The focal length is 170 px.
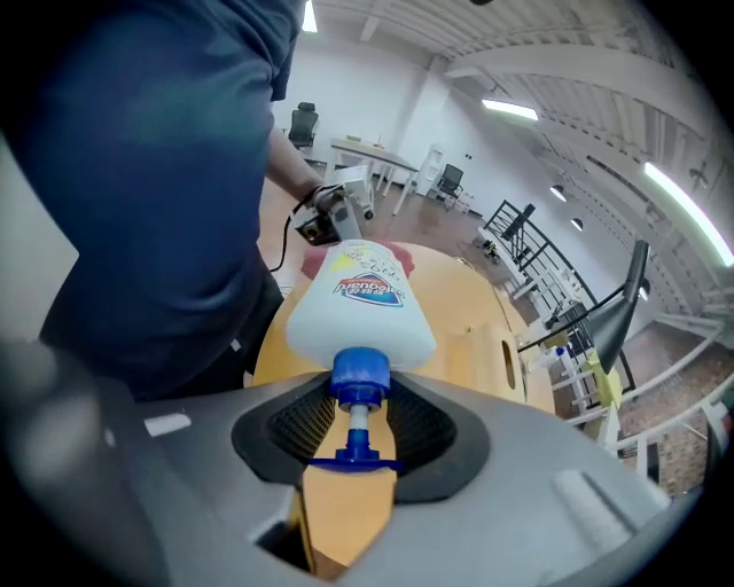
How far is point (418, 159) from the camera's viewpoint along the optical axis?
309.8 centimetres

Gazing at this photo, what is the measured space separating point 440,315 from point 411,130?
3.939m

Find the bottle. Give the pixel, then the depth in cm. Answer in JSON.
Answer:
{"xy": [358, 300], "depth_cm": 10.0}

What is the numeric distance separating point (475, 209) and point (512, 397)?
487.6 centimetres

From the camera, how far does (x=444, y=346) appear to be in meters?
0.421

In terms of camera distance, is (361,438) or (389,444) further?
(389,444)

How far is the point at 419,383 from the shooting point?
84 mm

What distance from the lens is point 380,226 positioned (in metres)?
2.240

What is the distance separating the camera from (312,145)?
2.790 meters

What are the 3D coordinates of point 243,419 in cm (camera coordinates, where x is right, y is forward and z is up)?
(-4.4, 4.7, -4.8)

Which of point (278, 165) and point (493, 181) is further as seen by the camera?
point (493, 181)

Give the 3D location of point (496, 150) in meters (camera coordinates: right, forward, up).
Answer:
(2.976, 2.716, 3.082)

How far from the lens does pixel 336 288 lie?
0.106 metres

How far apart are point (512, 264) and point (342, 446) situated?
11.644 feet

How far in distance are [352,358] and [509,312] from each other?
82.6 cm

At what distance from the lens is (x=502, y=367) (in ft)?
1.072

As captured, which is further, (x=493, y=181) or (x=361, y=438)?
(x=493, y=181)

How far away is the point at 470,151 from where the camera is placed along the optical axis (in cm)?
287.0
